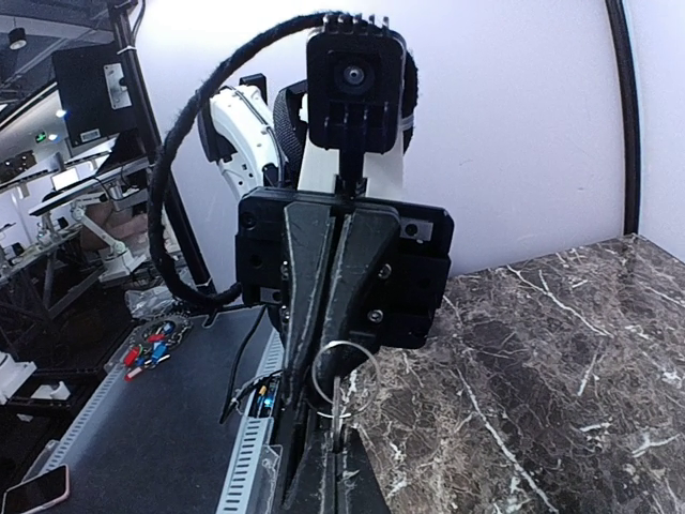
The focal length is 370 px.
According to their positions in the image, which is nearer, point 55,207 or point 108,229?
point 55,207

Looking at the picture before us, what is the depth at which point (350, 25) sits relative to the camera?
0.362 feet

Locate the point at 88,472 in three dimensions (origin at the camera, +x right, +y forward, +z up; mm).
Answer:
(-373, 409, -328)

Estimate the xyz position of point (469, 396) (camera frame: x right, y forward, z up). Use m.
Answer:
(0.176, 0.425, -0.177)

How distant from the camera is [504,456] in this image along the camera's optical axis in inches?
12.91

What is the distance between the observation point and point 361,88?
0.123 metres

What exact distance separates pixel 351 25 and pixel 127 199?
876 millimetres

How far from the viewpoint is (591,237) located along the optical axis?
2.344 feet

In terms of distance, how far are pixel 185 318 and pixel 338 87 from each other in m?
0.787

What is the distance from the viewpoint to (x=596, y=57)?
55.8 cm

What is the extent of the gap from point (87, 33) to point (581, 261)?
4976 millimetres

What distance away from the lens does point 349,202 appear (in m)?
0.157

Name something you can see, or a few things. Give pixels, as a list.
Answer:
- narrow silvery strip (337, 402)
- thin silver wire keyring (371, 359)

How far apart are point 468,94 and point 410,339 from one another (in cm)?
60.9

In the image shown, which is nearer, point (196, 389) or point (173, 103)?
point (196, 389)

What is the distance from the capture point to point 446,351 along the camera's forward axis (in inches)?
20.30

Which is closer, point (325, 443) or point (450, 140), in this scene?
point (325, 443)

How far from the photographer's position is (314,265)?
12.4 cm
